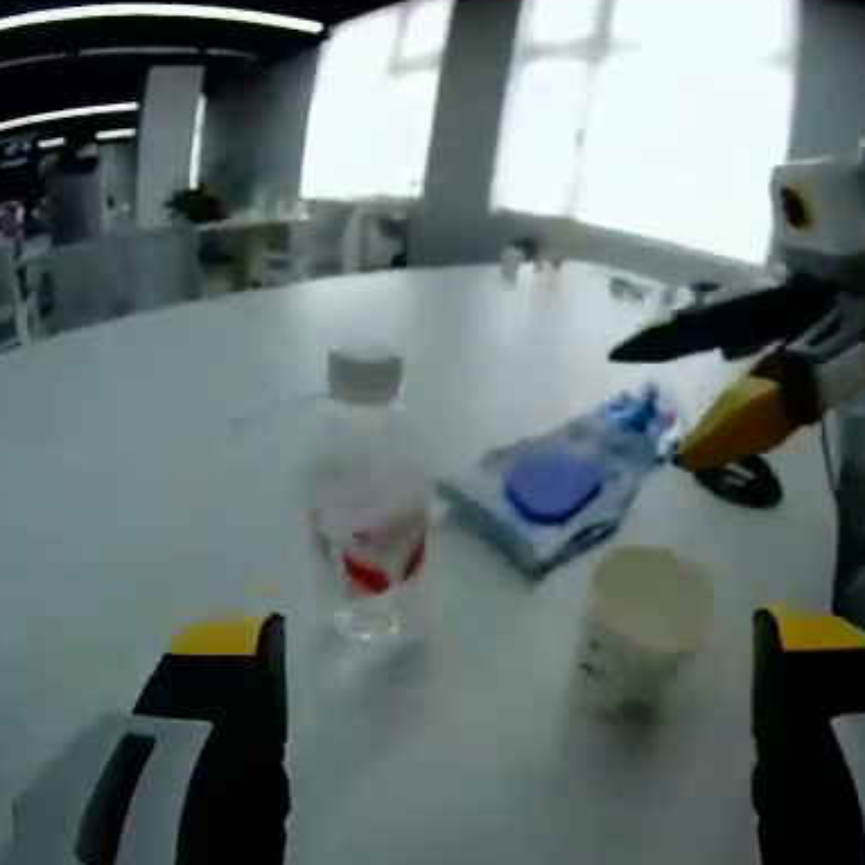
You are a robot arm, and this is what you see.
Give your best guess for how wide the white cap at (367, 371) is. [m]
0.031 m

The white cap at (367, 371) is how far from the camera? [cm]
18.3 cm

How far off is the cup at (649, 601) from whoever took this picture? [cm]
21.2 cm

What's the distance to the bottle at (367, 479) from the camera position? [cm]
19.4 cm

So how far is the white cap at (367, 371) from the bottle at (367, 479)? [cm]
4.6 cm

